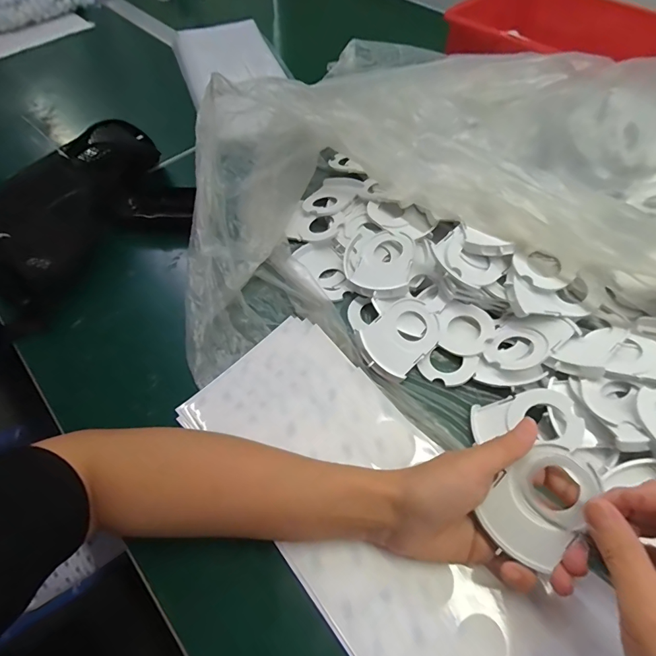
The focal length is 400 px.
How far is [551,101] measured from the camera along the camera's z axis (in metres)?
0.434

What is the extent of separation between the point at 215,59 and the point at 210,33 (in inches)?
1.91

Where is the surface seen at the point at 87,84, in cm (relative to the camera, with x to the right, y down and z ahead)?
(-58.4, -59.0, 97.6)

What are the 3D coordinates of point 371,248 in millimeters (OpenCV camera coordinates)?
(45, -83, 422)

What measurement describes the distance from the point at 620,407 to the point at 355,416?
0.202 m

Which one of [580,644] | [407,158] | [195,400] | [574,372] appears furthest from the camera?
[407,158]

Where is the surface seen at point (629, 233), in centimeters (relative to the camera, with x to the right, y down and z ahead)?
(23.5, -7.4, 31.3)

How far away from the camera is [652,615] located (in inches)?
7.30

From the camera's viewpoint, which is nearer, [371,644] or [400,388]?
[371,644]

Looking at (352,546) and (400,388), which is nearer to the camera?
(352,546)

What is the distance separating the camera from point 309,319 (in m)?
0.392

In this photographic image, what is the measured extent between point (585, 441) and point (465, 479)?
0.414 feet

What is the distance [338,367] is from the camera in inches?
14.32

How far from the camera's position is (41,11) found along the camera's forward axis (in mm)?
783

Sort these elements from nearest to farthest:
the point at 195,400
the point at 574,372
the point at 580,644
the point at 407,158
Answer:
the point at 580,644, the point at 574,372, the point at 195,400, the point at 407,158

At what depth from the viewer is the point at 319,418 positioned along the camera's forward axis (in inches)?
13.59

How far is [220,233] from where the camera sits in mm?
410

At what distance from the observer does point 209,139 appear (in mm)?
418

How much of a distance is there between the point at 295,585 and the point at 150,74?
4.256ft

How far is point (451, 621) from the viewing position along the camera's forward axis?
26.7cm

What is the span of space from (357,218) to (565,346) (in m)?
0.246

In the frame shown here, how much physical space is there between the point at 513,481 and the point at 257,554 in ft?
0.615
